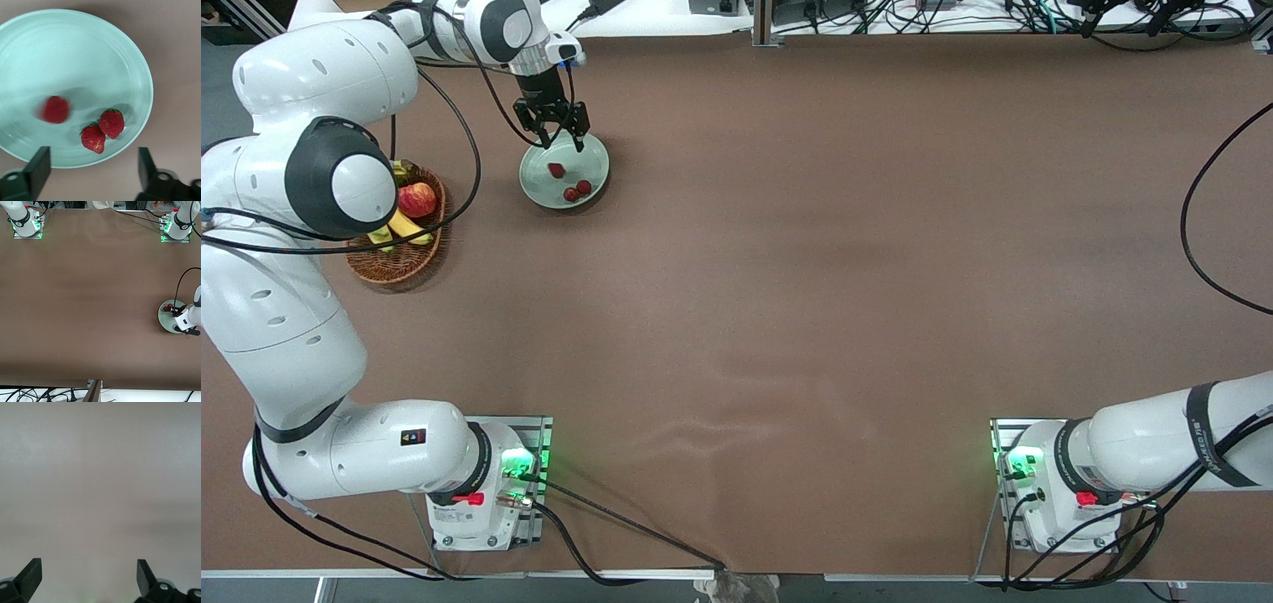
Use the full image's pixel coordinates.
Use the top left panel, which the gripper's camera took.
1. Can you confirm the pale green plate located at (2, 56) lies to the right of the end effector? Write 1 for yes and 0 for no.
0
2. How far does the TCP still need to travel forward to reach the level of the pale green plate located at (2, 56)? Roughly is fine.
5 cm
